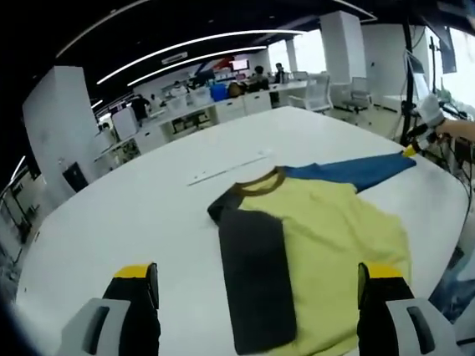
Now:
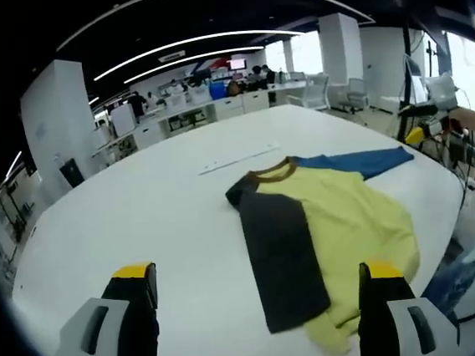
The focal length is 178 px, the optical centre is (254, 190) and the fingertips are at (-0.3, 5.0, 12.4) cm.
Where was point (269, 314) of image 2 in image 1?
[238, 335]
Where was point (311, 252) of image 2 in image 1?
[285, 278]
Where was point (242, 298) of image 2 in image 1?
[214, 320]
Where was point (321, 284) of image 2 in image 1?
[292, 313]
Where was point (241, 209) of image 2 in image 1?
[220, 226]
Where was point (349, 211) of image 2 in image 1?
[335, 230]
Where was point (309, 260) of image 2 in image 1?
[283, 285]
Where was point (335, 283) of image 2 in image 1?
[308, 311]
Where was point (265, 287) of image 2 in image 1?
[236, 307]
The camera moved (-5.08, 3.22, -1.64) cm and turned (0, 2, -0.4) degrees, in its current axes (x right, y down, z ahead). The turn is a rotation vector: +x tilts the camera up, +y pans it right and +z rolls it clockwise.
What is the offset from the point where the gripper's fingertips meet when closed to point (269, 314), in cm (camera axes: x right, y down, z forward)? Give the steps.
In image 1: (238, 335)
Lens distortion: too large to triangulate
Estimated depth ≈ 19.4 cm
Right of the camera ≈ 2.0 cm
Down from the camera ≈ 16.5 cm
From the fingertips = (right, down, depth) − fingertips = (2.0, 16.5, 19.4) − (-0.3, 5.0, 12.4) = (2.3, 11.5, 7.0) cm
Between the fingers? no
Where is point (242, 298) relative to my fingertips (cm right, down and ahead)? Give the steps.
In image 1: (214, 320)
Lens distortion: too large to triangulate
Estimated depth ≈ 22.3 cm
Right of the camera ≈ -1.7 cm
Down from the camera ≈ 15.8 cm
From the fingertips = (right, down, depth) − fingertips = (-1.7, 15.8, 22.3) − (-0.3, 5.0, 12.4) = (-1.4, 10.8, 9.9) cm
Between the fingers? no
